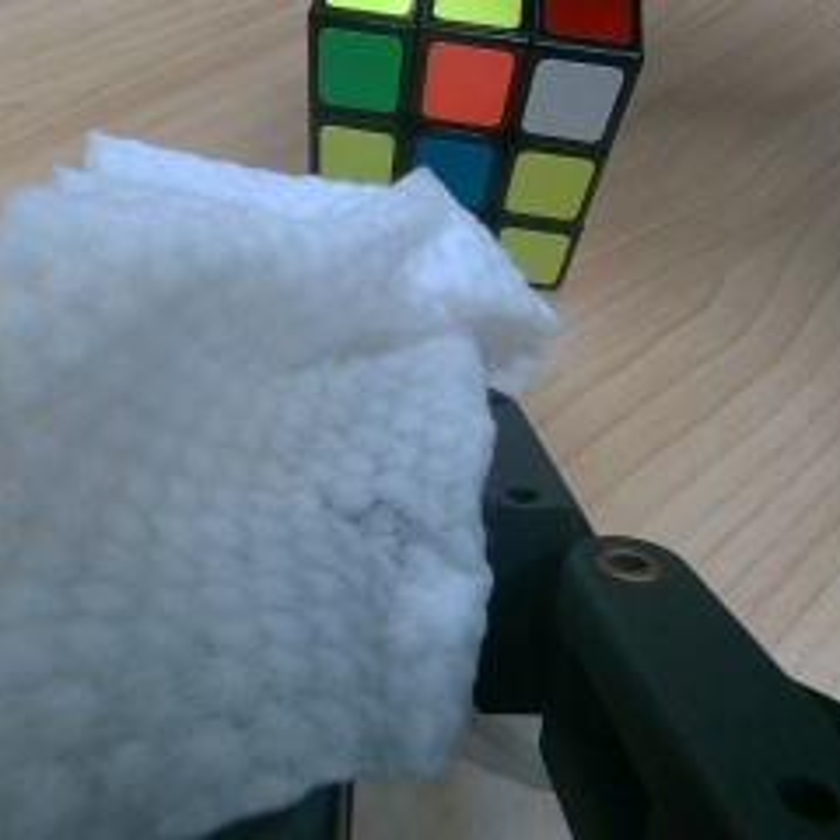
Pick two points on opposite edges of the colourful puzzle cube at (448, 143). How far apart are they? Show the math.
Real size ≈ 5.3 cm
Endpoints: (313, 143), (610, 143)
Apparent size = 610 − 313 = 297 px
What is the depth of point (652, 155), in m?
0.196
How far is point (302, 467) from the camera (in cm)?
7.0
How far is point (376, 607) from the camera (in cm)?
6.6
